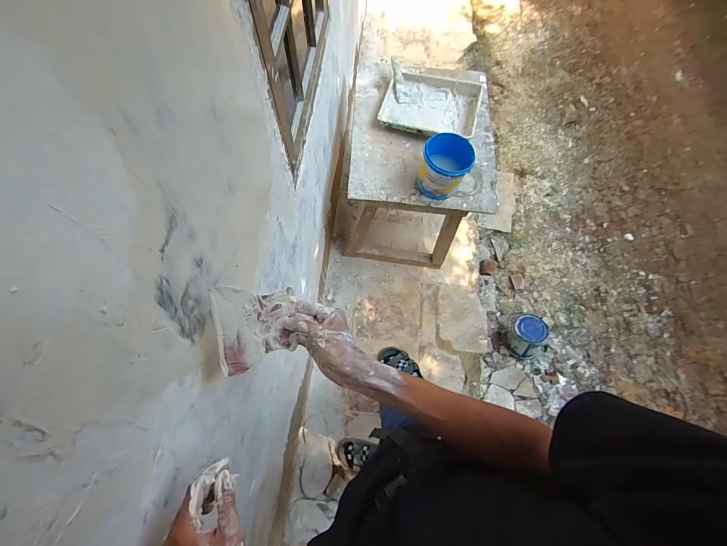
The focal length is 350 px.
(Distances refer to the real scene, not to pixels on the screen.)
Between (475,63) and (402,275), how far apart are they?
1.763 metres

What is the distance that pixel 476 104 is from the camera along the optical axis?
134.7 cm

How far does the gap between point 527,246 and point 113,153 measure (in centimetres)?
204.5

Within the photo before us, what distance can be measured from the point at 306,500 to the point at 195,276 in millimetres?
1249

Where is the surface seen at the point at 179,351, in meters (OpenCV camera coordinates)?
(-0.215, 0.091, 0.407)

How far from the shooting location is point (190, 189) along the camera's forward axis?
397 mm

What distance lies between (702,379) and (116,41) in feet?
8.455

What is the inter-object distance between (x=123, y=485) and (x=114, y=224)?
246mm

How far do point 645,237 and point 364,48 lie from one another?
2.104 m

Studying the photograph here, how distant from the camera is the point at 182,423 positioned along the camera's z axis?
0.433 meters

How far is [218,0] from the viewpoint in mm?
416

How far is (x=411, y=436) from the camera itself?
55.4 centimetres

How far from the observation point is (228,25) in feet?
1.470

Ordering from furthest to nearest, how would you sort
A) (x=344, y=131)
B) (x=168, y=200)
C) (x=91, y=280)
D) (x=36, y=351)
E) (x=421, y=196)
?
(x=344, y=131) → (x=421, y=196) → (x=168, y=200) → (x=91, y=280) → (x=36, y=351)

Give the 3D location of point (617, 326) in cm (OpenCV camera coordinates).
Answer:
(134.3, 28.2, 183.9)

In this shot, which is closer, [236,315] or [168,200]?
[168,200]

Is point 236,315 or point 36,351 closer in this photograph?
point 36,351

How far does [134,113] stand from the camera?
0.292 meters

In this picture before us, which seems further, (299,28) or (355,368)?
(299,28)

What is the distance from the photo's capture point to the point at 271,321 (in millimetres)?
461

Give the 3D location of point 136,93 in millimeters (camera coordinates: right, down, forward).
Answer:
(-190, -150, 291)

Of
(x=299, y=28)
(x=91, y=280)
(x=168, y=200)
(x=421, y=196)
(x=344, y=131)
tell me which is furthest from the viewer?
(x=344, y=131)

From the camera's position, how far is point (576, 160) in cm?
223.8
